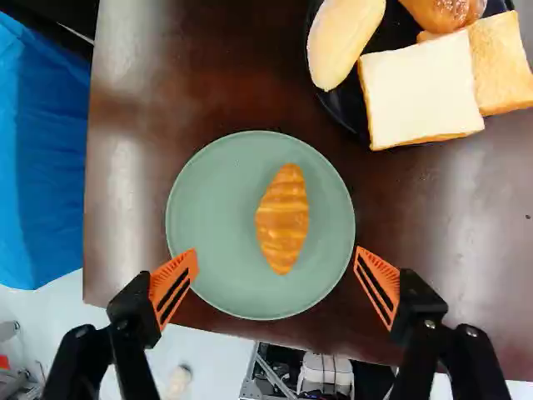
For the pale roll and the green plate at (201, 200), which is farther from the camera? the green plate
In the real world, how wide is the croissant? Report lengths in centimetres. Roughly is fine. 7 cm
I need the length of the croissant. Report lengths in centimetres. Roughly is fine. 14 cm
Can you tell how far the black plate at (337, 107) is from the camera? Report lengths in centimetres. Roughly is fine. 25 cm
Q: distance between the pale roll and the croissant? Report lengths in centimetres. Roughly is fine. 20 cm
